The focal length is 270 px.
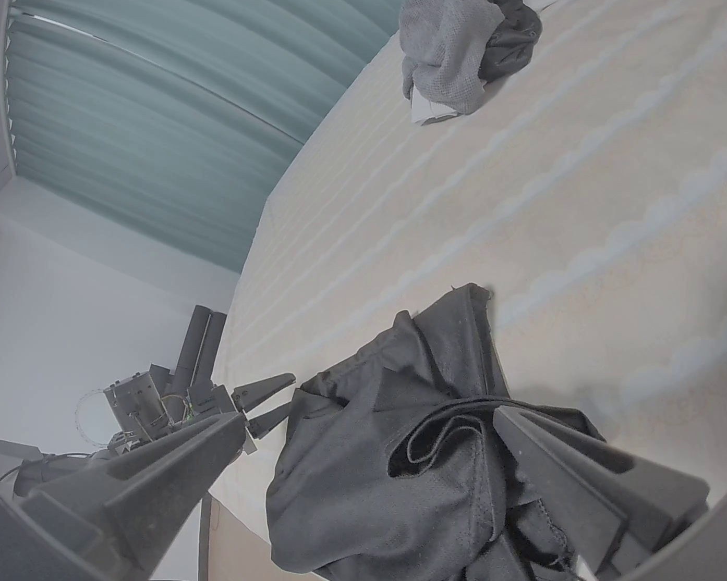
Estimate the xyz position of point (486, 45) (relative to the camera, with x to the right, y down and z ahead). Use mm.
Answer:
(141, -278, 221)

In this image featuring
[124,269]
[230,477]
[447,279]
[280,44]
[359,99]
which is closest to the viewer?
[447,279]

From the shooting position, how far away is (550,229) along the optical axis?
15.9 cm

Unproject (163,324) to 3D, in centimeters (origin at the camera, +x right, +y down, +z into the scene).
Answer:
(-180.5, 31.7, 209.1)

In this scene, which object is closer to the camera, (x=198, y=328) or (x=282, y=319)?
(x=282, y=319)

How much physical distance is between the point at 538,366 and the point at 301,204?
72.7cm

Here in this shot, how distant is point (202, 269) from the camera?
2.366m

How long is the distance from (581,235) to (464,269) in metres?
0.092

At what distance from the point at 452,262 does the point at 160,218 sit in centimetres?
252.3

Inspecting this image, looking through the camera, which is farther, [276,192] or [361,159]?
[276,192]

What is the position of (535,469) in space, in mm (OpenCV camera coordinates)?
(50, 53, 62)

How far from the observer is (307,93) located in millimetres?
1210

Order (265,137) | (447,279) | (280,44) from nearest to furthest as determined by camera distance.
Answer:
1. (447,279)
2. (280,44)
3. (265,137)

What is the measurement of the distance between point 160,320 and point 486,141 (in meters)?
2.722

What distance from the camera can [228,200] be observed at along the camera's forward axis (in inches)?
70.66

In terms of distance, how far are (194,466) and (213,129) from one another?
186.0 centimetres

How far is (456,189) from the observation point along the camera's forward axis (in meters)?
0.249

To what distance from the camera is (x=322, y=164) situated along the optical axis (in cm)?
74.6

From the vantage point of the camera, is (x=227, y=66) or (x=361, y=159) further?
(x=227, y=66)

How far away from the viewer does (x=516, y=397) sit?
14.4 cm

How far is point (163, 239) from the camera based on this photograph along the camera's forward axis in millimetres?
2126

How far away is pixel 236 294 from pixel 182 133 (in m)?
1.188

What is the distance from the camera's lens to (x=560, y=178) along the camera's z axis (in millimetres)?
160
